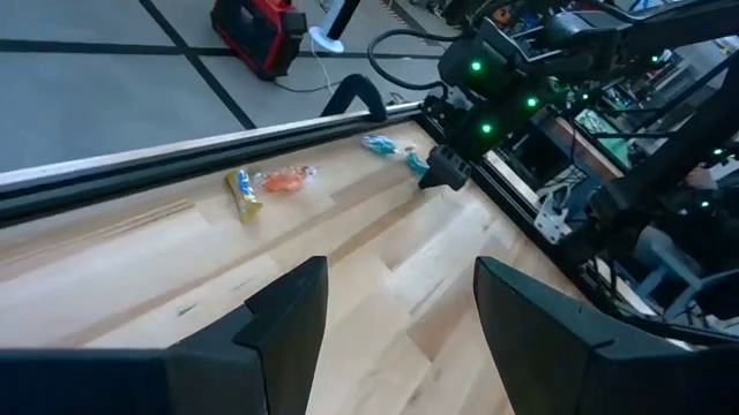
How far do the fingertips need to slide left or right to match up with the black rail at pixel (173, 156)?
left 18.7 centimeters
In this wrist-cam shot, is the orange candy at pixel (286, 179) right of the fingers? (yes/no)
no
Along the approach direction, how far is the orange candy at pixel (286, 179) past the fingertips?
28.7 centimeters
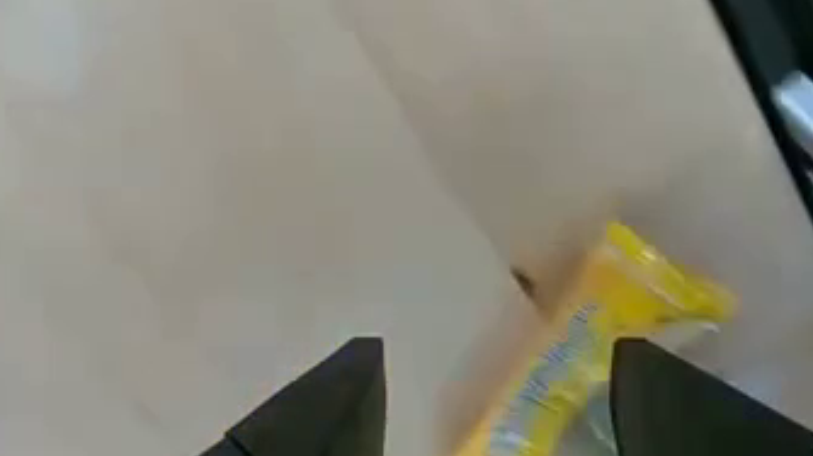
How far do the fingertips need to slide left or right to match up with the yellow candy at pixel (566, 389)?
right 1.3 centimeters
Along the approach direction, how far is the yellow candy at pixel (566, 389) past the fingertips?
2.8 centimeters
